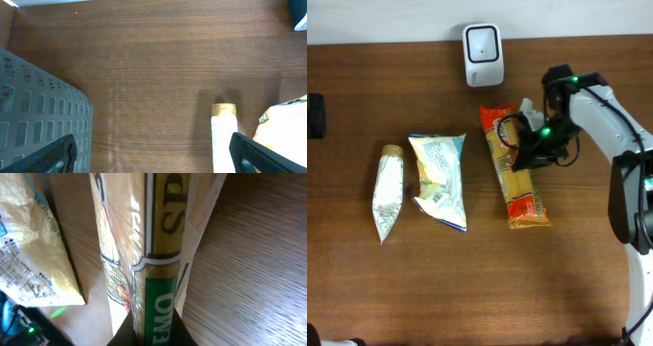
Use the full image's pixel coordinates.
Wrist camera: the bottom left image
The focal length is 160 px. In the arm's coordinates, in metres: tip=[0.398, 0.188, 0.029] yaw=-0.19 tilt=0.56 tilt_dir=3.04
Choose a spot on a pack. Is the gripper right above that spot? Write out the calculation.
Pack: at (156, 245)
Spot straight below the gripper: (178, 283)
Gap right in the image ≈ 0.015 m (measured parallel to the ground, though from here the point appears left of the landing spot)
Gap up in the image ≈ 0.058 m
Image right, in the arm's axes = (cos(yaw), sin(yaw)) = (cos(-0.19), sin(-0.19)) = (0.982, -0.189)
Image up, in the arm's axes = (-sin(yaw), cos(yaw)) = (0.189, 0.982)
Move = gap right × image right + gap up × image up = 0.015 × (0.982, -0.189) + 0.058 × (0.189, 0.982) = (0.026, 0.054) m
Goal = tip + move = (0.398, 0.188) + (0.026, 0.054) = (0.424, 0.242) m
Distance to move = √(0.026² + 0.054²) = 0.060 m
Lined up (within 0.02 m)? 0.060 ≥ 0.02, so no
